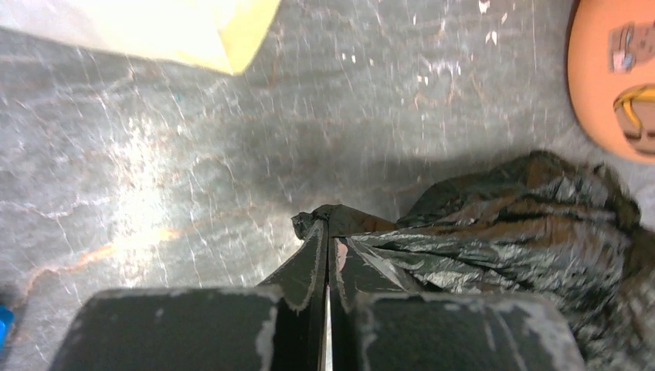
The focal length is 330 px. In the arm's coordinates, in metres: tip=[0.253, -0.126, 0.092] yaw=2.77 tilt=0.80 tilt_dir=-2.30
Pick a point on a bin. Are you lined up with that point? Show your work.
Bin: at (614, 77)
Spot straight below the gripper: (286, 196)
Error right in the picture ≈ 0.246 m
Error up in the picture ≈ 0.085 m
Picture right, in the arm's axes = (cos(yaw), sin(yaw)) = (cos(2.77), sin(2.77)) = (-0.932, 0.363)
Picture up, in the arm's axes = (-sin(yaw), cos(yaw)) = (-0.363, -0.932)
Move = error right * picture right + error up * picture up = 0.246 * (-0.932, 0.363) + 0.085 * (-0.363, -0.932) = (-0.260, 0.010) m
Goal = tip + move = (0.253, -0.126) + (-0.260, 0.010) = (-0.007, -0.116) m
Distance to move = sqrt((-0.260)^2 + 0.010^2) = 0.260 m
Lined up (within 0.02 m)? 0.260 >= 0.02, so no
